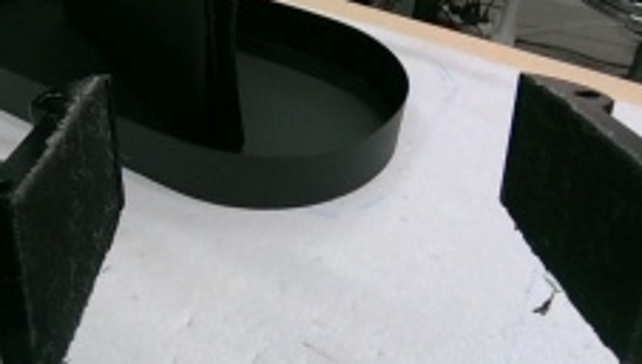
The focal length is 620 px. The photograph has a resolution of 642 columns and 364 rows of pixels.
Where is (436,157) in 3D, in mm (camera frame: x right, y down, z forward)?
(58, -13, 325)

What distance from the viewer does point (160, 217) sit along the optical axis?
26.6 centimetres

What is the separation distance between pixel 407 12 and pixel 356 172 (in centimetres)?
155.3

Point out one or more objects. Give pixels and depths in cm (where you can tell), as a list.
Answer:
- upright black block [146,9]: 29.3 cm
- black oval tray [330,152]

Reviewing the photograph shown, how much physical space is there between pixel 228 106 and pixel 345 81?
0.364 feet

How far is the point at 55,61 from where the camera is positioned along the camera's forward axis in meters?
0.359

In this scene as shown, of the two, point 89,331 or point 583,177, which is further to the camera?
point 89,331

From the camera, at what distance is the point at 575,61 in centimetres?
191.9

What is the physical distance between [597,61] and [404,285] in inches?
75.14

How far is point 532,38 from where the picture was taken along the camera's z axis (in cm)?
201.6

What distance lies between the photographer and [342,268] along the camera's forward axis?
255 millimetres

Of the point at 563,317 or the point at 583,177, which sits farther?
the point at 563,317

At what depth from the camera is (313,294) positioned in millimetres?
244

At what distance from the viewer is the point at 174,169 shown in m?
0.272

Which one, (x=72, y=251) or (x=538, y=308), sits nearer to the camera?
(x=72, y=251)

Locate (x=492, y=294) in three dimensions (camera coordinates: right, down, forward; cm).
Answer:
(6.7, 4.4, 25.5)

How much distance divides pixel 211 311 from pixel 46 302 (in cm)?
15.5

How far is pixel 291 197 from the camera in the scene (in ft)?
0.906
